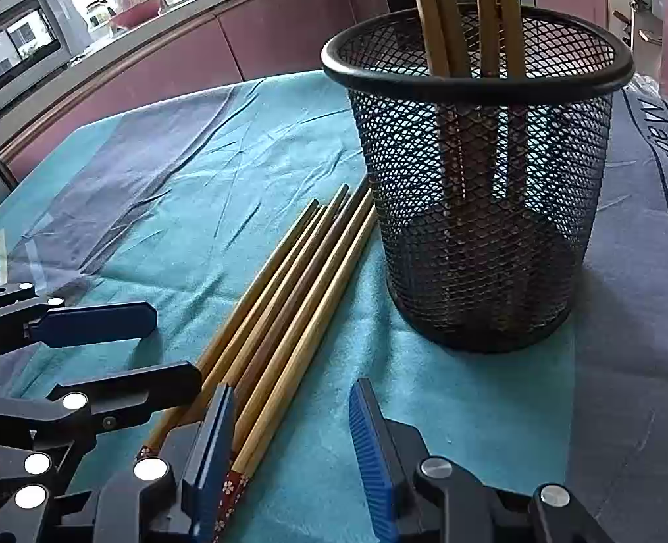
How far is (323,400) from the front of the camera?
0.133 metres

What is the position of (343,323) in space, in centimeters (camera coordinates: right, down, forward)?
(0.4, 2.0, 15.4)

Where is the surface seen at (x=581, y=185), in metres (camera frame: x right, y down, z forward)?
(0.063, -0.022, 0.087)

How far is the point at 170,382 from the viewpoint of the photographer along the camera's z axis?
0.126 metres

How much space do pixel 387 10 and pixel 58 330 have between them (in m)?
2.341

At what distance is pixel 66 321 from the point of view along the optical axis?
0.473 ft

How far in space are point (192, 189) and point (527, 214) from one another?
0.710 ft

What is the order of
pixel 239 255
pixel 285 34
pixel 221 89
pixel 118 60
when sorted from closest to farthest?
pixel 239 255, pixel 221 89, pixel 118 60, pixel 285 34

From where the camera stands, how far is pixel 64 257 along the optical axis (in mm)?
241

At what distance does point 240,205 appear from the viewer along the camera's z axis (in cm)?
22.5

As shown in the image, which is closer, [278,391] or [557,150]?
[557,150]

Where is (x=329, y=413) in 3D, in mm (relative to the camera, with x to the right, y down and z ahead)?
(-1, 47, 130)

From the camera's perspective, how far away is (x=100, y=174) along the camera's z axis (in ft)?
1.043

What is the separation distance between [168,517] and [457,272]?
3.80 inches

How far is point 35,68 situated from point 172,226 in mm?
806

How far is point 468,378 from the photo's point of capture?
127 mm

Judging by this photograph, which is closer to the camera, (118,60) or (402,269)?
(402,269)

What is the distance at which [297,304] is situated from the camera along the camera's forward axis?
16.2cm

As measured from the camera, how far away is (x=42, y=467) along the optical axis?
7.1cm

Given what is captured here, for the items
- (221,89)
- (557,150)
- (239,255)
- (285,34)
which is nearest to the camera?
(557,150)

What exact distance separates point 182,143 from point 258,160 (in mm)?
93

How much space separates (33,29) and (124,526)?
996 millimetres

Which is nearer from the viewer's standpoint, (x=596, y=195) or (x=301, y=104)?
(x=596, y=195)
